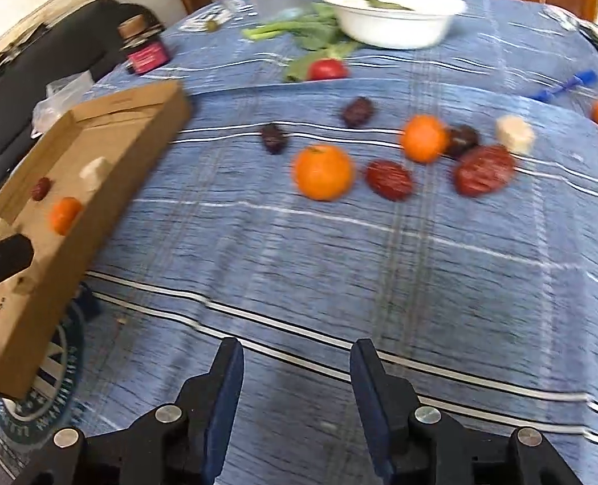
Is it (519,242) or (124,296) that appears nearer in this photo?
(519,242)

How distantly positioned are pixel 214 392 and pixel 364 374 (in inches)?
1.68

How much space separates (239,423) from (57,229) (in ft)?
0.71

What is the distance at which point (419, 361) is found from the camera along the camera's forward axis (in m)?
0.15

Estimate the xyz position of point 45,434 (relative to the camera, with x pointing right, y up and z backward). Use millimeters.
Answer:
(-162, -122, -155)

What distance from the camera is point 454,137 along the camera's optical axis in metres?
0.20

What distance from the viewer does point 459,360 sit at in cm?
14.1

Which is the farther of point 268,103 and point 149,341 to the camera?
point 268,103

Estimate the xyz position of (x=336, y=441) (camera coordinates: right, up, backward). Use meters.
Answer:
(0.016, -0.086, -0.133)

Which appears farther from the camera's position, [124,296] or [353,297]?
[124,296]

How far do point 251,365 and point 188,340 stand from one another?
4.0 cm

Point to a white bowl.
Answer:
(391, 26)

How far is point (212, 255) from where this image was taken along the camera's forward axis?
0.21 metres

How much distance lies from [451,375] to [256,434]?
0.09 metres

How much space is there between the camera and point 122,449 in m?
0.06

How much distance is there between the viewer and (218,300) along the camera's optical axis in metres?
0.19

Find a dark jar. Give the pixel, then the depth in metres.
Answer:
(143, 46), 0.399 metres

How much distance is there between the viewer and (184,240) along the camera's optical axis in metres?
0.22

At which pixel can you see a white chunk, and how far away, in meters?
[516, 132], 0.195 meters

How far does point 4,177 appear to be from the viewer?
2.715ft
